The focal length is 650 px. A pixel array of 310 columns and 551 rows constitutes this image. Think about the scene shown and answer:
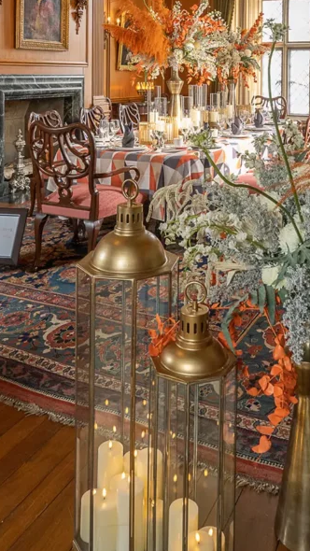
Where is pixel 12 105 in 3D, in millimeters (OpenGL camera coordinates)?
(-1513, 1815, -6860)

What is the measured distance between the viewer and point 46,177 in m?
4.33

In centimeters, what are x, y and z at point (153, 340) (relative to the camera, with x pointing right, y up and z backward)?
(0, -13, -136)

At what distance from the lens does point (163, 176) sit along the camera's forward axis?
418 cm

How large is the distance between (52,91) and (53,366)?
194 inches

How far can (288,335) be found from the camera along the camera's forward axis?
4.53 feet

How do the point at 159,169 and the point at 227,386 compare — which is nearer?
the point at 227,386

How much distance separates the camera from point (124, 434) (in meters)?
1.63

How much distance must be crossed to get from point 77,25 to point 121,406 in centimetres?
656

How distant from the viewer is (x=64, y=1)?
6957 mm

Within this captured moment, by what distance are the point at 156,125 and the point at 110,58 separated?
3930mm

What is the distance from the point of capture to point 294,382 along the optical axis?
151 centimetres

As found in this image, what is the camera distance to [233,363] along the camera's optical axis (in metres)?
1.23

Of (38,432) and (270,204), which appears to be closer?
(270,204)

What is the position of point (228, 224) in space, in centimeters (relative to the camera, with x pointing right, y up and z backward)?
(16, 11, -136)

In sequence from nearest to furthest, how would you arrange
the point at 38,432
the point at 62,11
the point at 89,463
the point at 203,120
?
the point at 89,463 → the point at 38,432 → the point at 203,120 → the point at 62,11

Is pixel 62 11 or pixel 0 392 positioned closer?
pixel 0 392

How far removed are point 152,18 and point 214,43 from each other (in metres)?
0.48

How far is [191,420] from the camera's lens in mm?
1348

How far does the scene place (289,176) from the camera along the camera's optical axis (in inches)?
49.6

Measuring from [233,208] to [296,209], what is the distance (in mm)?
132

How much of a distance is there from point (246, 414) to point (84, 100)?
19.4 feet

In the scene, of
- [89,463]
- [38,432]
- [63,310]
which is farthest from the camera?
[63,310]
